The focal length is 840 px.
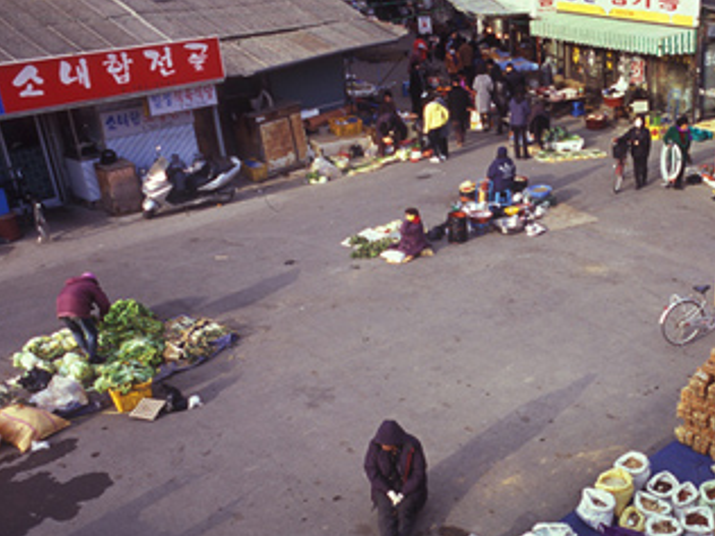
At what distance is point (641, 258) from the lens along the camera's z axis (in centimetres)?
1648

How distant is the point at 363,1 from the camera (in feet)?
171

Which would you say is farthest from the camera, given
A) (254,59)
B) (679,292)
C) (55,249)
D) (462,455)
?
(254,59)

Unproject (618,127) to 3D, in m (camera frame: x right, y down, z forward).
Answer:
(8.67, -4.70, 27.29)

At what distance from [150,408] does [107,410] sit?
0.91m

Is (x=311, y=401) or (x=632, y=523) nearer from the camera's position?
(x=632, y=523)

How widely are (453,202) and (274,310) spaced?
679cm

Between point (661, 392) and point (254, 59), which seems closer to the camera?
point (661, 392)

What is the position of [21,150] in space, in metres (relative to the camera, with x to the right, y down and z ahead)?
(-8.20, -2.85, 23.46)

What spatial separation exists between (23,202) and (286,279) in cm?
886

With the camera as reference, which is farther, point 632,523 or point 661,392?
point 661,392

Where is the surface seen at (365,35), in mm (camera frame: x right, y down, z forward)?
(387, -7168, 27172)

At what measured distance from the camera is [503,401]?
12.1 m

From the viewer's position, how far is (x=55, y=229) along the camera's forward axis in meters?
22.4

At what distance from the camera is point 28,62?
20.6 m

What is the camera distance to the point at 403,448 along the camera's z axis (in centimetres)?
934

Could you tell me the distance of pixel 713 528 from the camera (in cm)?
847

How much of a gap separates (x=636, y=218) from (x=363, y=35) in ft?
39.2

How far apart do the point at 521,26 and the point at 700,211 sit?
64.8ft

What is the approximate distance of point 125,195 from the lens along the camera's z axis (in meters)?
23.1

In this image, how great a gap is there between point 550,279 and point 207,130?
1323 cm

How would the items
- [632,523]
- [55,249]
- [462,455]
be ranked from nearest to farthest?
[632,523] → [462,455] → [55,249]

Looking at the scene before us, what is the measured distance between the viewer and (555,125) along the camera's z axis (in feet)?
92.5
